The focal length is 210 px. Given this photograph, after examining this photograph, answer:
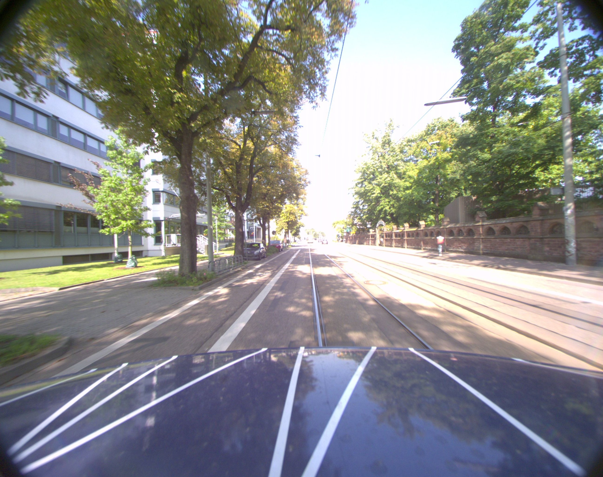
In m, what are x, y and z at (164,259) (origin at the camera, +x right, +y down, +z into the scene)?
(-12.66, 1.71, 19.34)

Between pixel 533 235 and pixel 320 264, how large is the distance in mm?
10755

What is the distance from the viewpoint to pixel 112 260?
18.2 m

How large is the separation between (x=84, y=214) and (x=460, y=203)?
96.8 feet

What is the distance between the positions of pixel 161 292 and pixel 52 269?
12105mm

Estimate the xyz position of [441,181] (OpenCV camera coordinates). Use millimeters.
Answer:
(21338, -9142, 32555)

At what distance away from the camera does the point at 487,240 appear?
13249mm

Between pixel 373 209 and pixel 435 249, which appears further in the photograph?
pixel 373 209

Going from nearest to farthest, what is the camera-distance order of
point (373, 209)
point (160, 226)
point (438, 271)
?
1. point (438, 271)
2. point (160, 226)
3. point (373, 209)

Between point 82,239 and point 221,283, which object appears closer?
point 221,283

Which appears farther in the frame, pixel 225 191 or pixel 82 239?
pixel 82 239

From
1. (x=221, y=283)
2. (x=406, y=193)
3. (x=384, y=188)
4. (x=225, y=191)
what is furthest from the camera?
(x=384, y=188)

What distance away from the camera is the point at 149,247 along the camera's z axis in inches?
871

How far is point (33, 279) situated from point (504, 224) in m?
24.4

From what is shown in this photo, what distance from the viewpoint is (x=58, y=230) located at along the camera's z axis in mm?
14367

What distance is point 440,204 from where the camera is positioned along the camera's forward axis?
2704 cm

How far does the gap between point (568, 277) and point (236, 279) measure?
40.7ft

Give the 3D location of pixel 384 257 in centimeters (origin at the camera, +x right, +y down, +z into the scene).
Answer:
(628, 131, 1620)

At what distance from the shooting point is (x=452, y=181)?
15.9 metres

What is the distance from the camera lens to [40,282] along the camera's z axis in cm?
925

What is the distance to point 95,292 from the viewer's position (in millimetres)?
7538

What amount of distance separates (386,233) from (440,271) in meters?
21.8

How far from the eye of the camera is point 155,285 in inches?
331
